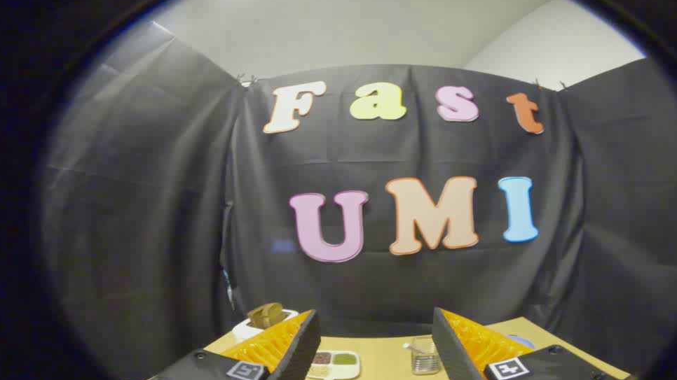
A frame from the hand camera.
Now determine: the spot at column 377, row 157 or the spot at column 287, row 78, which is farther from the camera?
the spot at column 287, row 78
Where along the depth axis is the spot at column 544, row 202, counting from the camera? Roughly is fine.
roughly 680 mm
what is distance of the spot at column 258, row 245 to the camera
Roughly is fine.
roughly 827 mm
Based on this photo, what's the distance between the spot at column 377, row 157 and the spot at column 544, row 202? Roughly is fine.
roughly 744 mm
